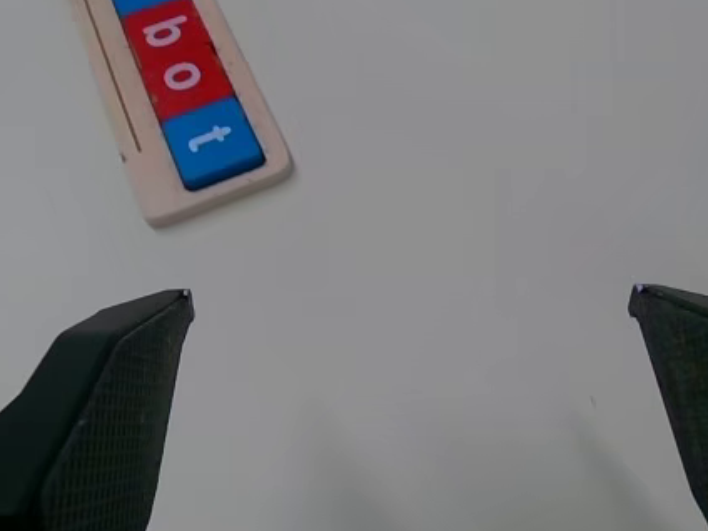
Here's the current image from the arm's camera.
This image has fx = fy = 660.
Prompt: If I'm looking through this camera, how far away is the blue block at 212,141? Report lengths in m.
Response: 0.257 m

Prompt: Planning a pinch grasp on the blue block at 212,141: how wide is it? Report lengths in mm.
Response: 32 mm

